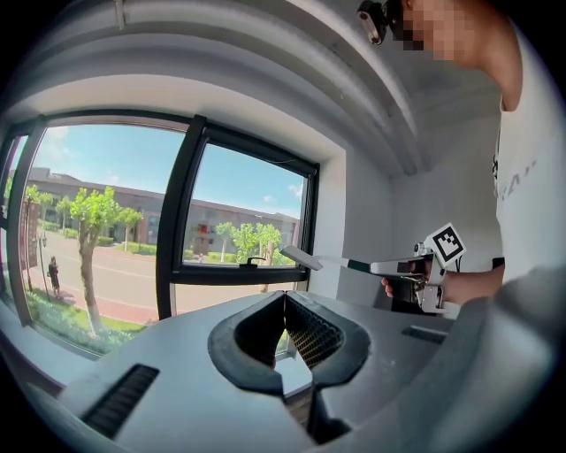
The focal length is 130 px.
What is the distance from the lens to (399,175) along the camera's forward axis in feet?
4.212

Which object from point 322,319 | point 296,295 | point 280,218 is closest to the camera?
point 322,319

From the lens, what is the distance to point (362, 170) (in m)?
0.975

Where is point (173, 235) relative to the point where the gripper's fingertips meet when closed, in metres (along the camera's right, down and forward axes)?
(-0.549, 0.000, 0.447)

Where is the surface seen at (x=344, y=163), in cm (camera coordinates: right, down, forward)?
(42.3, -42.5, 82.4)

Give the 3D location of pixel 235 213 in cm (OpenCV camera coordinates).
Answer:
(-29.1, -7.0, 79.8)

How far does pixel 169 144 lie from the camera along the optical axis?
587 millimetres

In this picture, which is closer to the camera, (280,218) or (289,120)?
(289,120)

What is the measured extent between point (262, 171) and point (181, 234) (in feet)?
2.102

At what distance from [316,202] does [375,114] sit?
777 millimetres

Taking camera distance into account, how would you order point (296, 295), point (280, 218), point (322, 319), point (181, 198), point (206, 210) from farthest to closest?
point (280, 218) > point (206, 210) > point (181, 198) > point (296, 295) > point (322, 319)

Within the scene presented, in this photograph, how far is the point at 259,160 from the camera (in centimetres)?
87.3

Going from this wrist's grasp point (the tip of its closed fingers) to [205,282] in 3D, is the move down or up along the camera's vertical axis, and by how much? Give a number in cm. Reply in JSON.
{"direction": "down", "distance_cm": 26.9}

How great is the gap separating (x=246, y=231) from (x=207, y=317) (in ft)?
2.596

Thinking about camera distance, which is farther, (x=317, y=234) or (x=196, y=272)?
(x=317, y=234)

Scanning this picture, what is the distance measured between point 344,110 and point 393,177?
1.203 meters

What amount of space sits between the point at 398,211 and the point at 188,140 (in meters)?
2.041

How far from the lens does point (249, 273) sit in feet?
2.573

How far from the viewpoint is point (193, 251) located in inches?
26.09

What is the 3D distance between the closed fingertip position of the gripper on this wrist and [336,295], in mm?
806

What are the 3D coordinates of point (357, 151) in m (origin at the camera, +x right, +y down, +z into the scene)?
(0.626, -0.614, 0.953)

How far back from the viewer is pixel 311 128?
67.6cm

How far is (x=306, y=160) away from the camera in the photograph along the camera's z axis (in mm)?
1019

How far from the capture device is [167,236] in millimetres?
532

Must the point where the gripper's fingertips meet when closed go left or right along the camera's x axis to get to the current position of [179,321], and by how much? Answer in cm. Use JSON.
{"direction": "left", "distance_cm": 6.5}

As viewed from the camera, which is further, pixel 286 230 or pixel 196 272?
pixel 286 230

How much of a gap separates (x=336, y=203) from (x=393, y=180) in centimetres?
123.3
